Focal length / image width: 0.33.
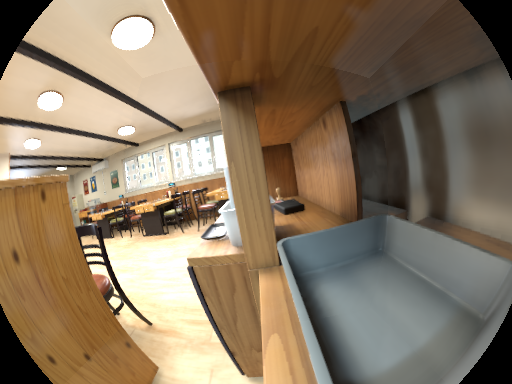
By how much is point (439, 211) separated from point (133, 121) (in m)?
4.15

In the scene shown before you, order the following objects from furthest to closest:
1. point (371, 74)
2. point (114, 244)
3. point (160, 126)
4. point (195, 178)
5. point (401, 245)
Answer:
point (195, 178), point (160, 126), point (114, 244), point (371, 74), point (401, 245)

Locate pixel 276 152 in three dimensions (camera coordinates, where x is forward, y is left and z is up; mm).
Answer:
(985, -123, 237)

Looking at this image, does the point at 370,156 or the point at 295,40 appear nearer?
the point at 295,40

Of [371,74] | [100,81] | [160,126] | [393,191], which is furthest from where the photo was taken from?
[160,126]

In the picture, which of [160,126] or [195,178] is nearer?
[160,126]

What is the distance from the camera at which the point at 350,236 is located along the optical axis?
238 mm

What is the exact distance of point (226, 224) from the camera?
394mm

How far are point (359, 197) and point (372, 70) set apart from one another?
0.30 m

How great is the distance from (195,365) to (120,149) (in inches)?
223.03

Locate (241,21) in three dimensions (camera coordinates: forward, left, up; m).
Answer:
(0.106, 0.015, 0.171)

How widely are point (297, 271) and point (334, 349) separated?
14.5cm

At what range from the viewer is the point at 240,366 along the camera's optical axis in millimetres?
431

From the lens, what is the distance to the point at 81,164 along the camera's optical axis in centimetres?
356.3

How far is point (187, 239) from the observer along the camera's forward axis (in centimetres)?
273.8

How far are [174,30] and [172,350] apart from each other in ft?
8.46

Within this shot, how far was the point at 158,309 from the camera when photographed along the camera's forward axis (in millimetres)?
974

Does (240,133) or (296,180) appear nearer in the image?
(240,133)

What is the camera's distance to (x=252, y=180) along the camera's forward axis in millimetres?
273

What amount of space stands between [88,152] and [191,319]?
17.196 ft

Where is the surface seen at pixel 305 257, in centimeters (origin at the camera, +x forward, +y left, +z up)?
(23.9, -7.6, -10.1)

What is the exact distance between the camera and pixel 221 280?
37.8cm

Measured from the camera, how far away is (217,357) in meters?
0.58
